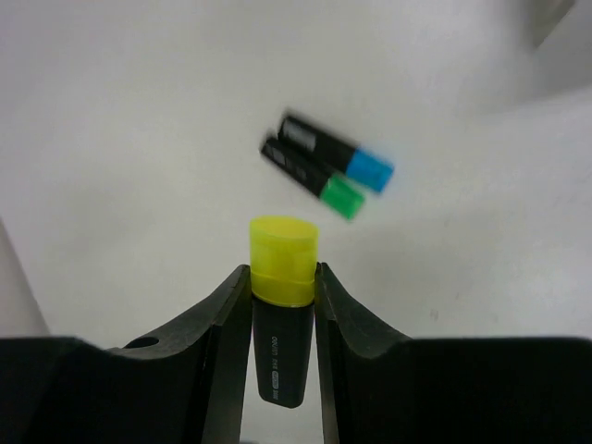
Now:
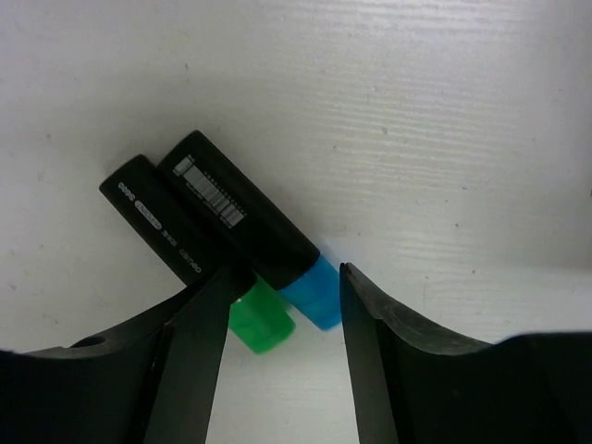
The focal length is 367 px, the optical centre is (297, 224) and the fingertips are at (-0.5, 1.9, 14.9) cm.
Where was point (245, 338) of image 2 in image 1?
[338, 207]
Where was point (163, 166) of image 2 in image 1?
[280, 134]
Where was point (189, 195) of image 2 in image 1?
[292, 142]
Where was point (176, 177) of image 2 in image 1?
[285, 137]
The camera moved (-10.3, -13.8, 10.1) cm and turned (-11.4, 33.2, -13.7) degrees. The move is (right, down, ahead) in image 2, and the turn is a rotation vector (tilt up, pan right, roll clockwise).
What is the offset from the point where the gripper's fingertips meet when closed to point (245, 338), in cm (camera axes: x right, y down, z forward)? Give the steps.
Same point in image 1: (338, 207)
Lens distortion: small
With the camera's turn undone = (338, 207) rotated by (11.4, -33.2, 13.7) degrees = (124, 108)
Parallax in y = 108 − 338 = -230 px
Pixels from centre = 108 − 224 = -116 px
Depth = (focal length × move down − pixels from centre × move ahead) ÷ parallax = (367 × (-13.8) − (-116) × 10.1) ÷ (-230) = (-5064.6 − (-1171.6)) ÷ (-230) = -3893 ÷ (-230) = 16.9 cm
Right of the camera = (x − centre x) × depth ÷ focal length = (245 − 297) × 16.9 ÷ 367 = -2.4 cm
Down from the camera = (y − centre y) × depth ÷ focal length = (338 − 224) × 16.9 ÷ 367 = 5.2 cm
From the fingertips = (right, down, depth) − fingertips = (-2.4, 5.2, 16.9) − (-0.5, 1.9, 14.9) = (-1.9, 3.3, 2.0) cm
Would the fingertips close on that exact spot? no
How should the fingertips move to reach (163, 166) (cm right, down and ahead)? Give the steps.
Same point in image 1: (280, 134)
Lens distortion: small
With the camera's turn undone = (280, 134) rotated by (11.4, -33.2, 13.7) degrees = (64, -13)
Parallax in y = -13 − 166 = -179 px
Pixels from centre = -13 − 224 = -237 px
Depth = (focal length × move down − pixels from centre × move ahead) ÷ parallax = (367 × (-13.8) − (-237) × 10.1) ÷ (-179) = (-5064.6 − (-2393.7)) ÷ (-179) = -2670.9 ÷ (-179) = 14.9 cm
Right of the camera = (x − centre x) × depth ÷ focal length = (163 − 297) × 14.9 ÷ 367 = -5.4 cm
Down from the camera = (y − centre y) × depth ÷ focal length = (166 − 224) × 14.9 ÷ 367 = -2.4 cm
From the fingertips = (right, down, depth) − fingertips = (-5.4, -2.4, 14.9) − (-0.5, 1.9, 14.9) = (-4.9, -4.3, 0.0) cm
Would the fingertips close on that exact spot? no
